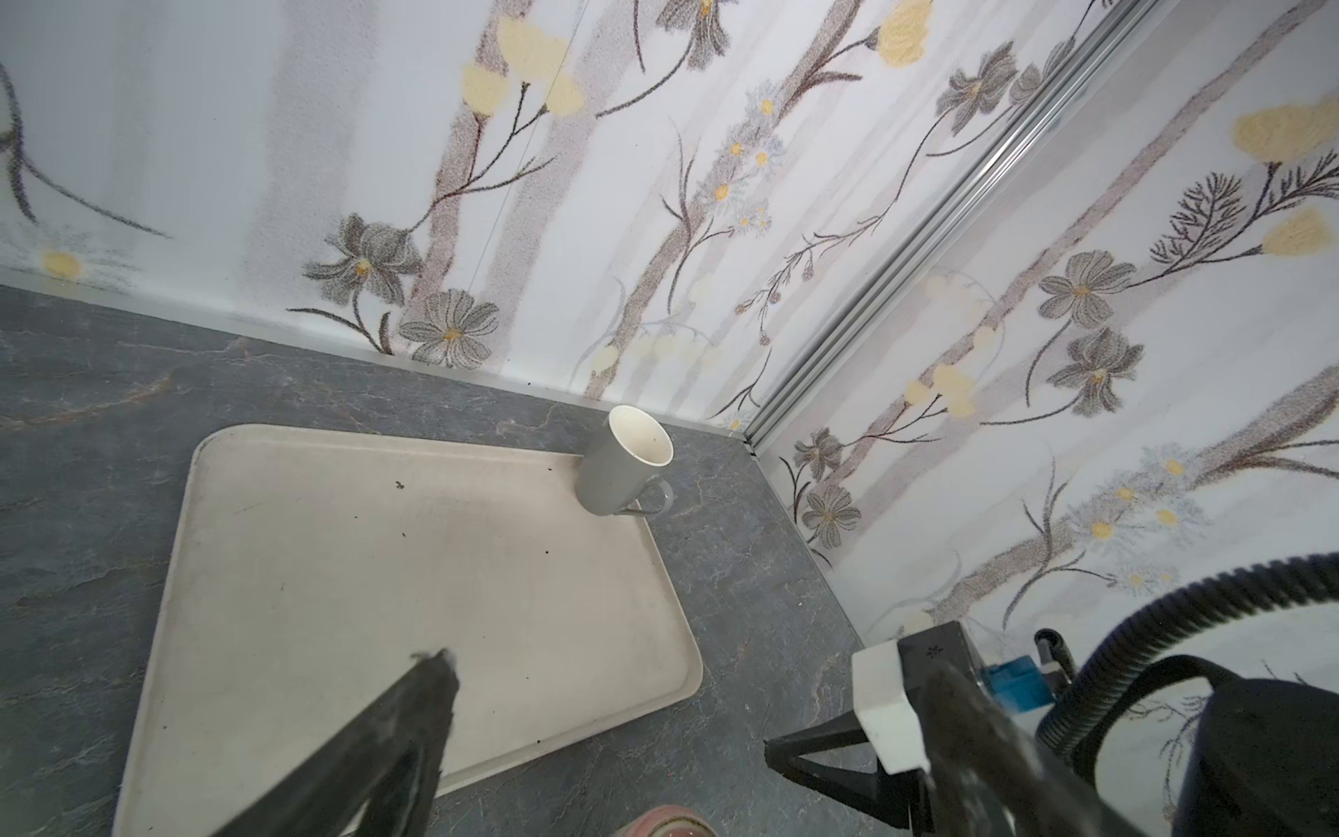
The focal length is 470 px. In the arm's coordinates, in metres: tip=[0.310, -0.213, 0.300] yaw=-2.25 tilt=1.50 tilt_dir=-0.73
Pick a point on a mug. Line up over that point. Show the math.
Mug: pixel (607, 463)
Spot straight below the gripper: below the image
Error right in the image ≈ 0.059 m
Error up in the image ≈ 0.333 m
Image right, in the arm's axes = (cos(yaw), sin(yaw)) = (cos(-2.25), sin(-2.25)) = (-0.628, -0.778)
Image up, in the arm's axes = (-sin(yaw), cos(yaw)) = (0.778, -0.628)
Move = error right * image right + error up * image up = 0.059 * (-0.628, -0.778) + 0.333 * (0.778, -0.628) = (0.222, -0.255) m
New position = tip + move = (0.310, -0.213) + (0.222, -0.255) = (0.532, -0.468) m
Distance to move = sqrt(0.222^2 + (-0.255)^2) = 0.338 m
Lined up to begin with (within 0.02 m)? 0.338 >= 0.02, so no
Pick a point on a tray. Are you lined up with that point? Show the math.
Tray: pixel (360, 550)
Spot straight below the gripper: below the image
Error right in the image ≈ -0.092 m
Error up in the image ≈ 0.200 m
Image right, in the arm's axes = (cos(yaw), sin(yaw)) = (cos(-2.25), sin(-2.25)) = (-0.628, -0.778)
Image up, in the arm's axes = (-sin(yaw), cos(yaw)) = (0.778, -0.628)
Move = error right * image right + error up * image up = -0.092 * (-0.628, -0.778) + 0.200 * (0.778, -0.628) = (0.213, -0.054) m
New position = tip + move = (0.310, -0.213) + (0.213, -0.054) = (0.523, -0.267) m
Distance to move = sqrt(0.213^2 + (-0.054)^2) = 0.220 m
Lined up (within 0.02 m)? 0.220 >= 0.02, so no
